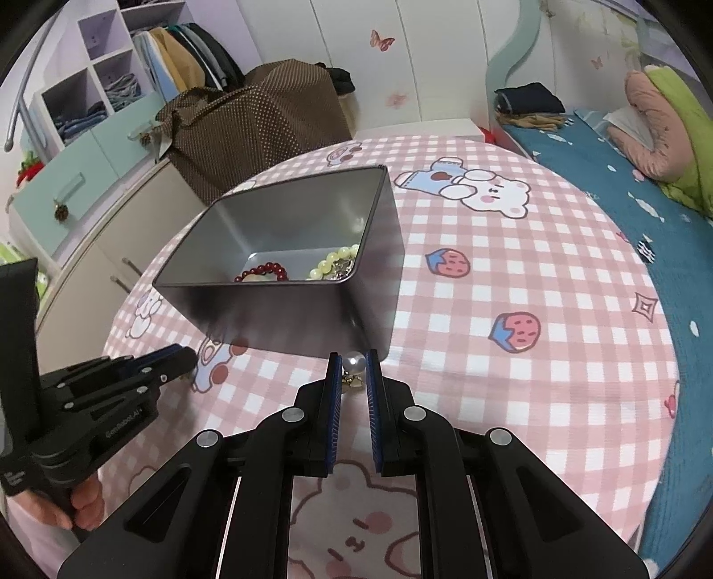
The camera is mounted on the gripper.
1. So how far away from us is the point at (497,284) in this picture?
15.8 cm from the camera.
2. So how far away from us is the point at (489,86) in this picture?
95.8 cm from the camera.
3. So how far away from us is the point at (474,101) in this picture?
108.0 cm from the camera.
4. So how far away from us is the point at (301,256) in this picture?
22.3 cm from the camera.
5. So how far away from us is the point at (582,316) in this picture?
12.4 cm from the camera.
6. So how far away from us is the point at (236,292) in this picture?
11.9 cm from the camera.
